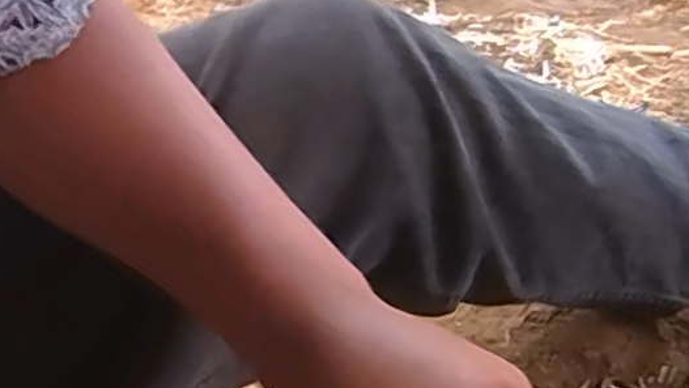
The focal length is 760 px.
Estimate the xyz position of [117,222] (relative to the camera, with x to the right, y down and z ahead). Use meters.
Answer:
(-0.090, 0.011, 0.332)

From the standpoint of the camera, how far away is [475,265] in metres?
0.47

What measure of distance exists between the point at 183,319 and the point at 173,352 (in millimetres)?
14

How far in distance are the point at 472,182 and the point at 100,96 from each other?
223mm

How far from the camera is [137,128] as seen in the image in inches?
13.05

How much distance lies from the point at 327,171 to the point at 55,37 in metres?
0.16

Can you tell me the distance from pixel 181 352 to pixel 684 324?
1.530 ft

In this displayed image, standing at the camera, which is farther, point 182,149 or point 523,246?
point 523,246

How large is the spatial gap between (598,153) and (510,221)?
3.43 inches

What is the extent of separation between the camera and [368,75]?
0.43 metres

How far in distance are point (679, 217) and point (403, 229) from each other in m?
0.23

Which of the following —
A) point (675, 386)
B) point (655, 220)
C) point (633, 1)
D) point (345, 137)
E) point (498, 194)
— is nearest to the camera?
point (345, 137)

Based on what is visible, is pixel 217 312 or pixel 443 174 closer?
pixel 217 312

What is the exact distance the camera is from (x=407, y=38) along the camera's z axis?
1.475 ft

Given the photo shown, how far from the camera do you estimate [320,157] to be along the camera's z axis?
1.413 feet

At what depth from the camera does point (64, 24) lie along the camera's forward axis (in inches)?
12.89

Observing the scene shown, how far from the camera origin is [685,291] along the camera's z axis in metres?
0.59

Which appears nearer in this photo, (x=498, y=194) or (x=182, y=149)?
(x=182, y=149)

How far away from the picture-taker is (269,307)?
313 millimetres

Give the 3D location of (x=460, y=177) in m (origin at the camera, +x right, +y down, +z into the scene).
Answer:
(0.070, -0.010, 0.456)

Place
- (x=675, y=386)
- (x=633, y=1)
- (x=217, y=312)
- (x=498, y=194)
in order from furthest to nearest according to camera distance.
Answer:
(x=633, y=1) > (x=675, y=386) > (x=498, y=194) > (x=217, y=312)

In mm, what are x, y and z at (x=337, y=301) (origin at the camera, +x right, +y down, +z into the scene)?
(-2, 43, 316)

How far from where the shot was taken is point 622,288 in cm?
55.3
